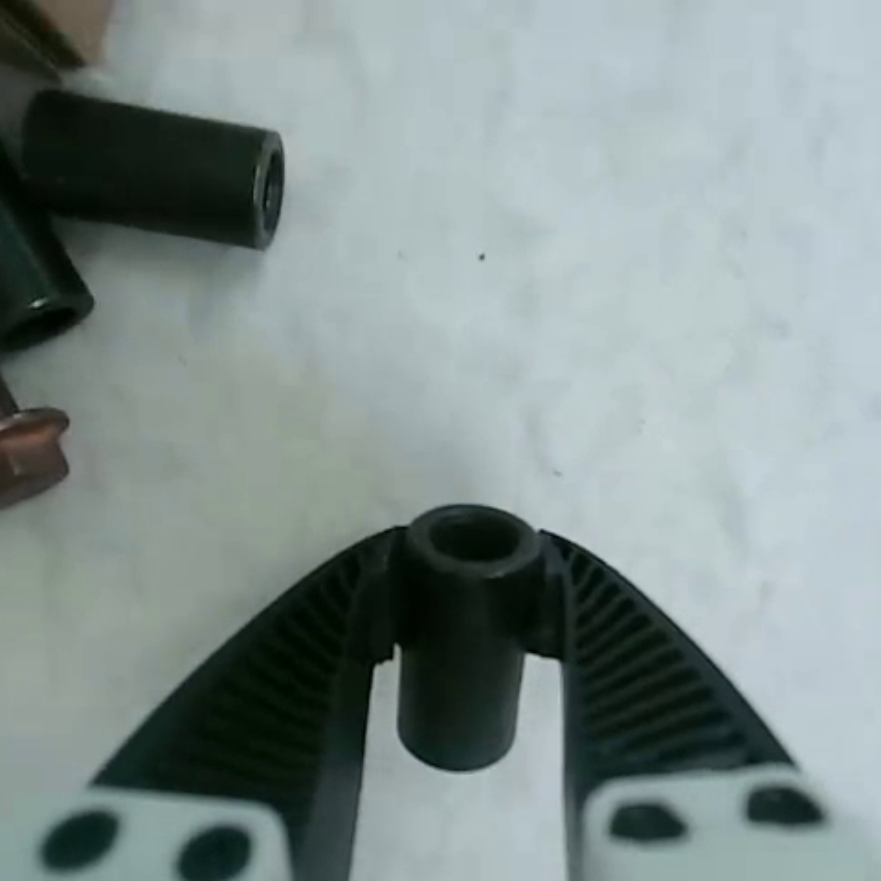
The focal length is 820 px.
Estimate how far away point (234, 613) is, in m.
0.14
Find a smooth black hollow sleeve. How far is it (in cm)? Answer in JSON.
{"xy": [112, 164], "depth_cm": 13.0}
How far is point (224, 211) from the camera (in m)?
0.13
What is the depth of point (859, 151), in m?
0.15
